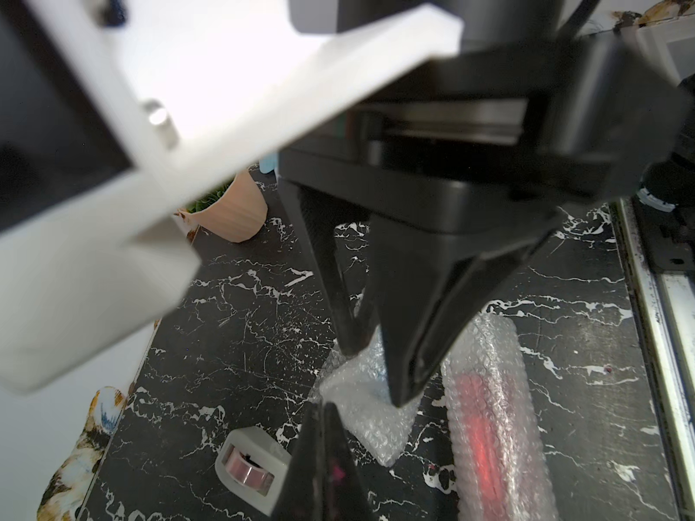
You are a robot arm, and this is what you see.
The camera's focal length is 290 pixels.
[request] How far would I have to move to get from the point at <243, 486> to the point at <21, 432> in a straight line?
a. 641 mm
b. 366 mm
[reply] b
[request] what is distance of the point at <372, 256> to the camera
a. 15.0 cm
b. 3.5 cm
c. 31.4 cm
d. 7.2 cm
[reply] d
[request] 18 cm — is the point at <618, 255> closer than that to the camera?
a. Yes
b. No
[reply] b
